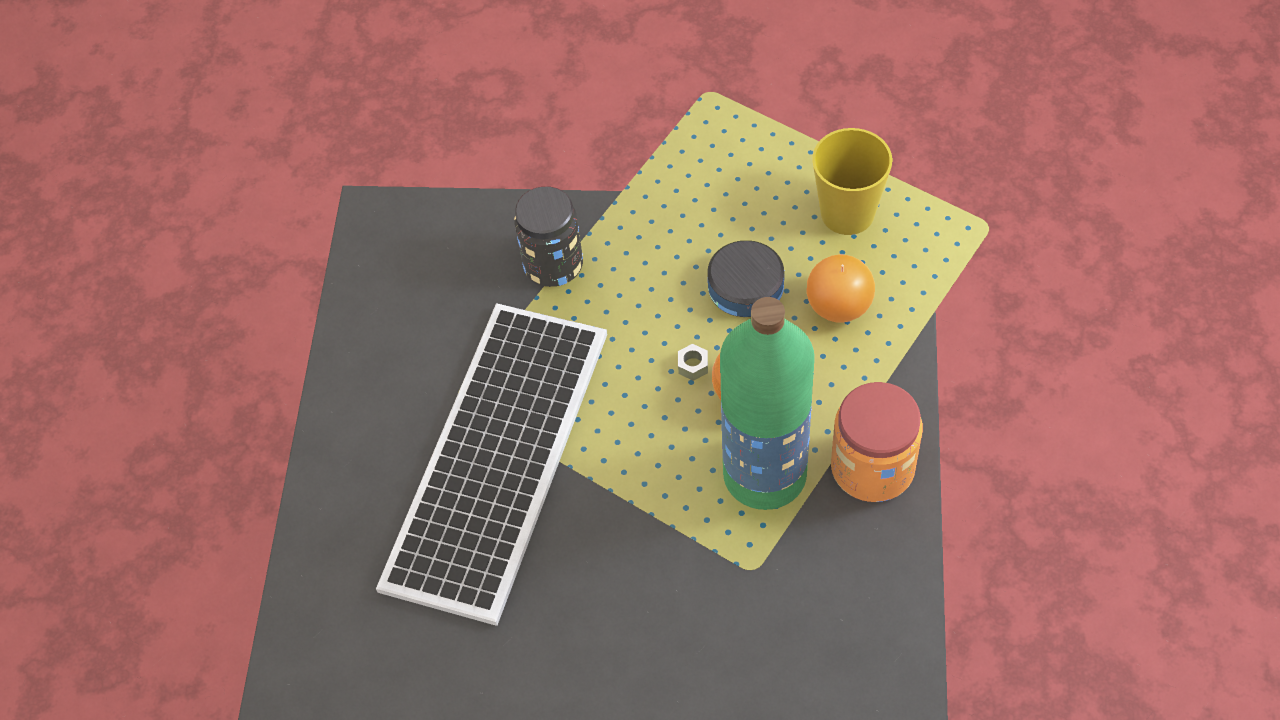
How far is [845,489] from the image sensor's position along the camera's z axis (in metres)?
1.732

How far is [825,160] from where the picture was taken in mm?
1881

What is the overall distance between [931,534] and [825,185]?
399 millimetres

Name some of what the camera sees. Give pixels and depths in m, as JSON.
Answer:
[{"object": "bottle", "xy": [766, 407], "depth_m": 1.553}, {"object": "cup", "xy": [850, 169], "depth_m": 1.908}]

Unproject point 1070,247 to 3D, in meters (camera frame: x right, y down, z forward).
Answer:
(0.755, -0.197, 2.944)

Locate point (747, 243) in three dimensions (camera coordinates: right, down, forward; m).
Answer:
(0.120, -0.130, 1.869)

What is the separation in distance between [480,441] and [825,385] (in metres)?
0.375

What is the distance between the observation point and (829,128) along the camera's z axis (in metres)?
3.111

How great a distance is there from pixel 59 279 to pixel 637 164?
1.067 meters

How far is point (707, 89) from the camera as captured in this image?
3.175 m

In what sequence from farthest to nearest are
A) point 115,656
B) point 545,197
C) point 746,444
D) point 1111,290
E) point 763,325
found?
point 1111,290, point 115,656, point 545,197, point 746,444, point 763,325

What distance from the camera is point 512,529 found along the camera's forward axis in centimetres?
172.2

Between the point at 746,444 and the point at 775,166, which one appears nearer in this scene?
the point at 746,444

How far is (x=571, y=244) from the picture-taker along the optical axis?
1841 millimetres

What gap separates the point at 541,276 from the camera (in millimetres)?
1873

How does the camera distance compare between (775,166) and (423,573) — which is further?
(775,166)

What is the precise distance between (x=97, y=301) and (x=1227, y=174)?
6.678 feet

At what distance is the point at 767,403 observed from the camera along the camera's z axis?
5.074 ft
